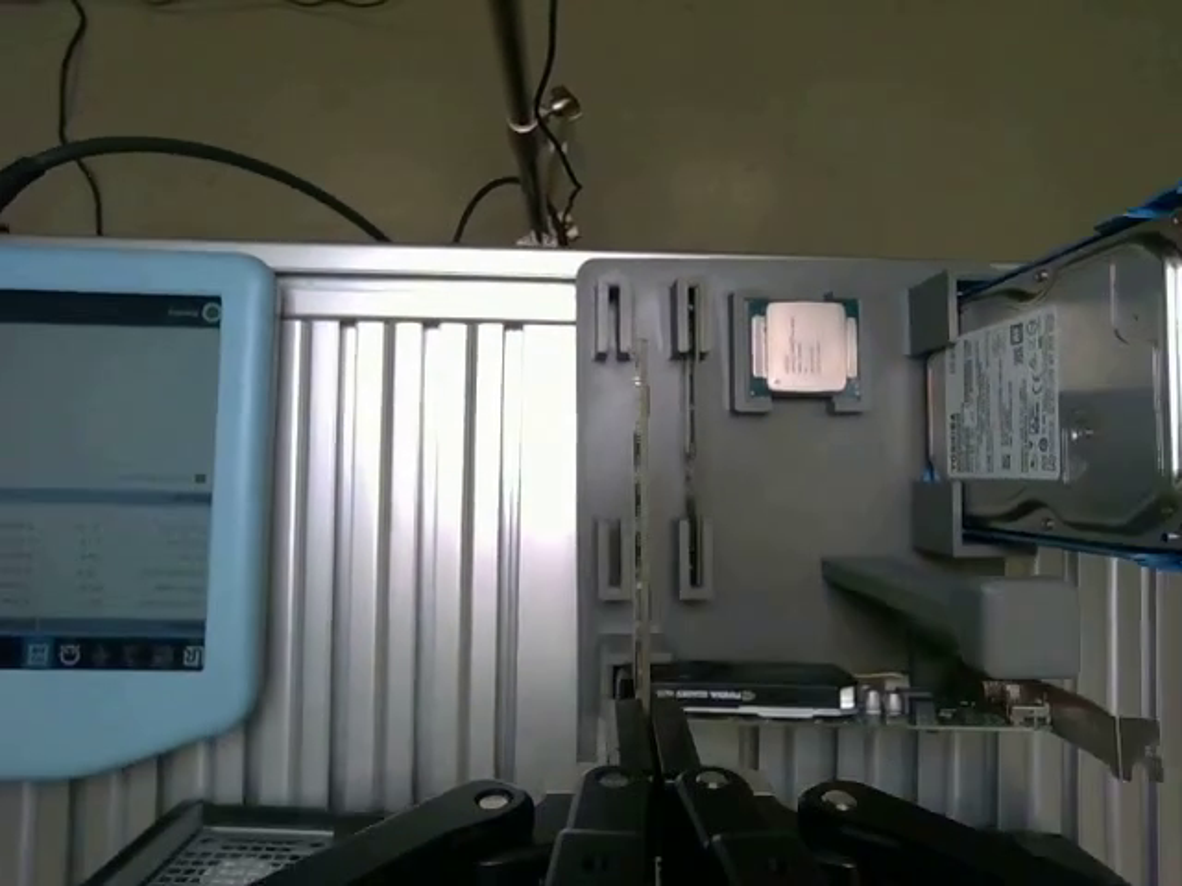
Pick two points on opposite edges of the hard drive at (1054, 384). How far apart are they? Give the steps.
Actual size ≈ 10.2 cm
Edge pixels: (1054, 257), (1054, 539)
Size in the image = 539 - 257 = 282 px
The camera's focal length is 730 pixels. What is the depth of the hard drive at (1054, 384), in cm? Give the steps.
Distance from the camera = focal length · actual size / size in the image = 730 · 10.2 / 282 = 26.4 cm
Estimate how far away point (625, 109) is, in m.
1.221
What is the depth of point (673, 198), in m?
1.216
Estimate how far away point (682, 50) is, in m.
1.232
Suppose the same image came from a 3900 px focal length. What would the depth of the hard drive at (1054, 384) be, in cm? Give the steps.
Distance from the camera = focal length · actual size / size in the image = 3900 · 10.2 / 282 = 141.1 cm
